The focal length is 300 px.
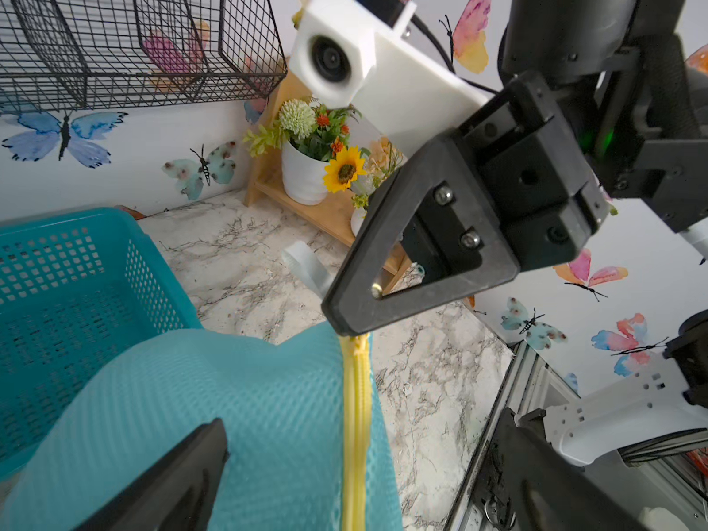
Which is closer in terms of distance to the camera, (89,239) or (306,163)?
(89,239)

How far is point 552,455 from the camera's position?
74 millimetres

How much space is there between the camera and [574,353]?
68.3cm

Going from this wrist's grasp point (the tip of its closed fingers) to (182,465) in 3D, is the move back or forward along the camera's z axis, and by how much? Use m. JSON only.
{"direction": "back", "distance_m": 0.017}

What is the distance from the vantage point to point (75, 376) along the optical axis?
1.281 feet

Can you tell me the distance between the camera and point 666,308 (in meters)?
0.545

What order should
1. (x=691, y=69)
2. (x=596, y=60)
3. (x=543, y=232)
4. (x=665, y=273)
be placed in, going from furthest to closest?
(x=665, y=273)
(x=691, y=69)
(x=596, y=60)
(x=543, y=232)

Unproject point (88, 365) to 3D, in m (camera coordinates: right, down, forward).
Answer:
(-0.351, 0.124, 0.403)

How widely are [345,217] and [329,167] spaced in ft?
0.589

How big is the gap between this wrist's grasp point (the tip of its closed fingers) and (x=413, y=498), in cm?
46.5

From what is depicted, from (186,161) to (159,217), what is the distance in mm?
111

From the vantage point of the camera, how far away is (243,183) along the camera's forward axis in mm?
709

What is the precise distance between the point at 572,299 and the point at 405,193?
2.356ft

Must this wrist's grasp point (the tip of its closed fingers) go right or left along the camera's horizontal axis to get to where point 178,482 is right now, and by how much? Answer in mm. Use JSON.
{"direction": "left", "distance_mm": 47}

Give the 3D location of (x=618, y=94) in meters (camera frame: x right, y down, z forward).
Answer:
(0.127, -0.077, 0.140)

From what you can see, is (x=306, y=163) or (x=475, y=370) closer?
(x=306, y=163)

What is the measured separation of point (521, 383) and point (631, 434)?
0.350 m

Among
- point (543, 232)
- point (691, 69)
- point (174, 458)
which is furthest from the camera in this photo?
point (691, 69)

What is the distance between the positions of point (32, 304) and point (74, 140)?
0.220m

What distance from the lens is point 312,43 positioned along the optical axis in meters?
0.117

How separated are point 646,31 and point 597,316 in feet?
2.188

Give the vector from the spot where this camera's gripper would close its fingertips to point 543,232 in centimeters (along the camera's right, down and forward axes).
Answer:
(6.7, -6.3, 1.4)

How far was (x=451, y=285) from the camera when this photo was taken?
0.376 feet

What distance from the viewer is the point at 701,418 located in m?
0.272

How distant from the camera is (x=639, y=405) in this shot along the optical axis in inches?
12.25

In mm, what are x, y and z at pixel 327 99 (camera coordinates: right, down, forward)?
(-11, -67, 130)

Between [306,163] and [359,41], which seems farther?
[306,163]
